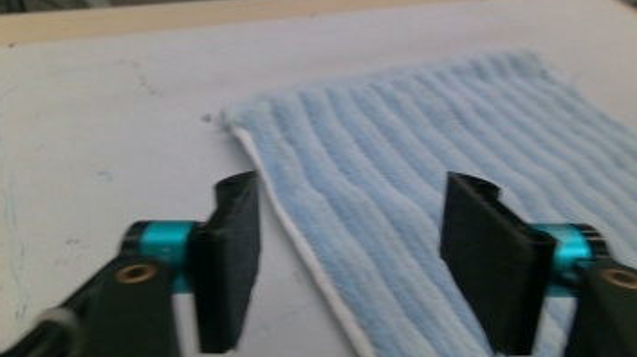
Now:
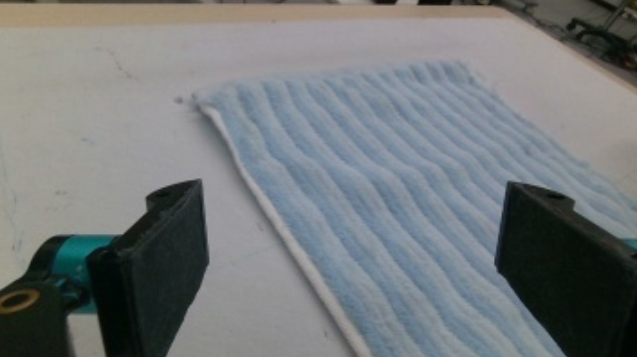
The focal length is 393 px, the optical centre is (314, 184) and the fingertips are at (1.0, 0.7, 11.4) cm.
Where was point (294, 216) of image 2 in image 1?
[338, 263]
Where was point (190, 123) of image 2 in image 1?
[218, 146]
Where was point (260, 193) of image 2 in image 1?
[298, 235]
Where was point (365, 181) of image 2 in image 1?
[422, 214]
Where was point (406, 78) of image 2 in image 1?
[467, 76]
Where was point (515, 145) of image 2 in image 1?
[603, 155]
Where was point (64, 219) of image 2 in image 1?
[73, 274]
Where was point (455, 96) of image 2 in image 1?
[526, 95]
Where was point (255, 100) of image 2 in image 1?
[291, 115]
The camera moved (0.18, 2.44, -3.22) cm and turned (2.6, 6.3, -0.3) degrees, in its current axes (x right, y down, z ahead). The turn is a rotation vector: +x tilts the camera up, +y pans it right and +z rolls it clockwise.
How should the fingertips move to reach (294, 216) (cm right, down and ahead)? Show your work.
In image 1: (338, 263)
Lens distortion: small
With the camera's turn undone = (338, 263) rotated by (-2.6, -6.3, 0.3) degrees = (294, 282)
Parallax in y = 282 - 216 = 66 px
Pixels from centre = 282 - 184 = 98 px
Depth = (focal length · move down - pixels from centre · move ahead) / parallax = (393 · 2.44 - 98 · (-3.22)) / 66 = (958.92 - (-315.56)) / 66 = 1274.48 / 66 = 19.3 cm
Right of the camera = (x - centre x) · depth / focal length = (294 - 314) · 19.3 / 393 = -1.0 cm
Down from the camera = (y - centre y) · depth / focal length = (216 - 184) · 19.3 / 393 = 1.6 cm
From the fingertips = (right, down, depth) - fingertips = (-1.0, 1.6, 19.3) - (1.0, 0.7, 11.4) = (-2.0, 0.9, 7.9) cm
Would the fingertips close on that exact spot? no
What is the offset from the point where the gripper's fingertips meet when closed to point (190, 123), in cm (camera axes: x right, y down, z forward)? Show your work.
In image 1: (218, 146)
Lens distortion: small
With the camera's turn undone = (218, 146) rotated by (-2.6, -6.3, 0.3) degrees = (171, 162)
Parallax in y = 162 - 123 = 39 px
Pixels from centre = 162 - 184 = -22 px
Depth = (focal length · move down - pixels from centre · move ahead) / parallax = (393 · 2.44 - (-22) · (-3.22)) / 39 = (958.92 - 70.84) / 39 = 888.08 / 39 = 22.8 cm
Right of the camera = (x - centre x) · depth / focal length = (190 - 314) · 22.8 / 393 = -7.2 cm
Down from the camera = (y - centre y) · depth / focal length = (123 - 184) · 22.8 / 393 = -3.5 cm
From the fingertips = (right, down, depth) - fingertips = (-7.2, -3.5, 22.8) - (1.0, 0.7, 11.4) = (-8.2, -4.2, 11.4) cm
Would the fingertips close on that exact spot? no
